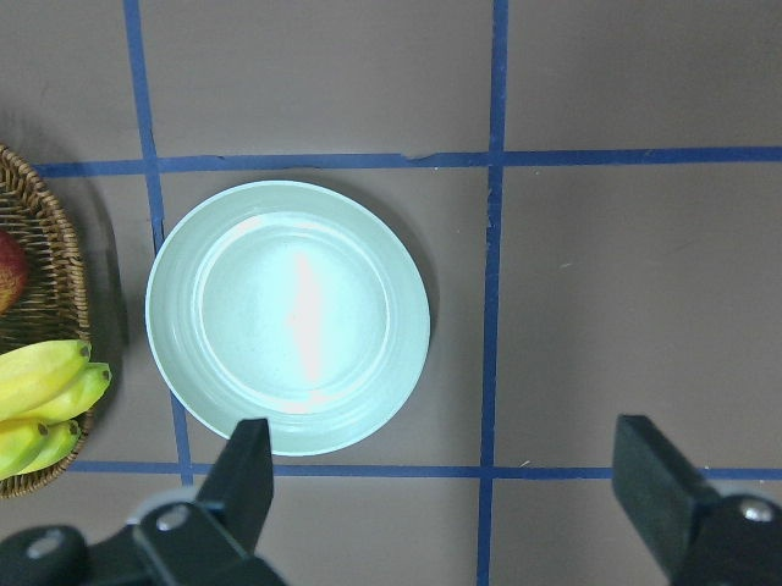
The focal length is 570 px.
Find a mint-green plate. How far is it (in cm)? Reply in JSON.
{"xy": [288, 308], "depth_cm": 41.5}
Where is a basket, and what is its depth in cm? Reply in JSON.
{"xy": [50, 311], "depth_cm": 42.4}
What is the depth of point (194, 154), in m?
0.40
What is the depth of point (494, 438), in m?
0.44
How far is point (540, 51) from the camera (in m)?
0.37
